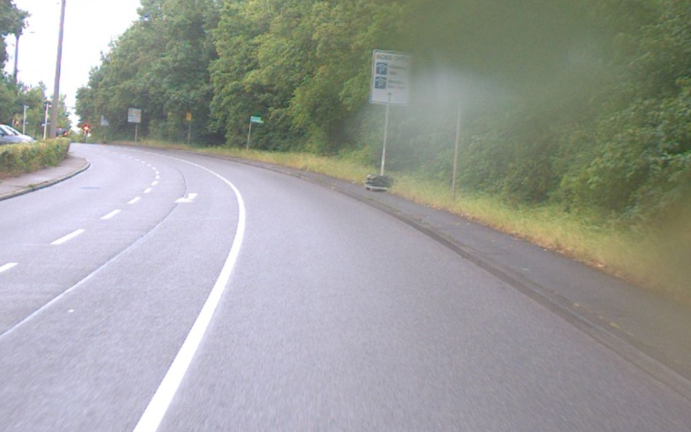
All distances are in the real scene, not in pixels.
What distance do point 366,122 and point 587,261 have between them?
40024 millimetres

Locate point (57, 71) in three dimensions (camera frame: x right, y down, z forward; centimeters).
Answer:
(-1487, -713, 6503)

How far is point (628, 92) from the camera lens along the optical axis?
21736mm

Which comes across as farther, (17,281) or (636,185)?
(636,185)

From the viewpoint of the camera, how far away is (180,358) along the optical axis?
29.9 feet

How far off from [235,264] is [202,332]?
5.72 m

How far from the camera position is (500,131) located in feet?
109

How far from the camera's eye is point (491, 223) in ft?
78.3

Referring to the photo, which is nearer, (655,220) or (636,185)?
(655,220)

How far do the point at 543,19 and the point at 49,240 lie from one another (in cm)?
1455

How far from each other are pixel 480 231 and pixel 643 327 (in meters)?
11.3

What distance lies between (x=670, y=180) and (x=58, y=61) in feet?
161

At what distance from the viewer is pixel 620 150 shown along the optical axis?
22.5 meters

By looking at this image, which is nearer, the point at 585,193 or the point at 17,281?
the point at 17,281

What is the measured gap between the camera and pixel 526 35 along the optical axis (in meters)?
27.9

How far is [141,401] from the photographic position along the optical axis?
24.7 feet

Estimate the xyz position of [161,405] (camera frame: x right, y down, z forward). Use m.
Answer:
(-1.08, 1.05, 7.48)

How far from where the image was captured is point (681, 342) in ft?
30.9

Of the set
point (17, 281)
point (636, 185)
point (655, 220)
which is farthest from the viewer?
point (636, 185)

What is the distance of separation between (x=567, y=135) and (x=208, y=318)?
19.7 meters

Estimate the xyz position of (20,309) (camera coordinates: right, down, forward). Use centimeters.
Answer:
(-295, 81, 1158)

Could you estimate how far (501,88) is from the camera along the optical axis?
31454 mm

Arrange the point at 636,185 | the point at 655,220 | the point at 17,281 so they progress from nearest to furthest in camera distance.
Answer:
the point at 17,281, the point at 655,220, the point at 636,185
